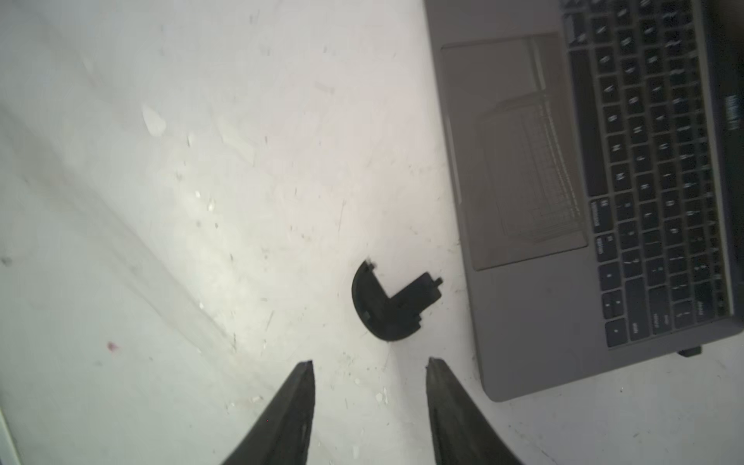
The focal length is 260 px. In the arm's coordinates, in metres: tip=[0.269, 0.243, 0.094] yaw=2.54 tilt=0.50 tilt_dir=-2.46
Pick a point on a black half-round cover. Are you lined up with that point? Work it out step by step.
Black half-round cover: at (387, 309)
Where the gripper would land: (350, 311)
Gap right in the picture: about 0.025 m
Gap up in the picture: about 0.001 m
Picture right, in the arm's axes = (cos(yaw), sin(yaw)) = (cos(2.54), sin(2.54)) = (-0.824, 0.566)
Picture up, in the arm's axes = (-sin(yaw), cos(yaw)) = (-0.566, -0.824)
Move = gap right * picture right + gap up * picture up = 0.025 * (-0.824, 0.566) + 0.001 * (-0.566, -0.824) = (-0.021, 0.013) m
Goal = tip + move = (0.269, 0.243) + (-0.021, 0.013) = (0.248, 0.256) m
Distance to move = sqrt((-0.021)^2 + 0.013^2) = 0.025 m
Lined up (within 0.02 m)? 0.025 >= 0.02, so no
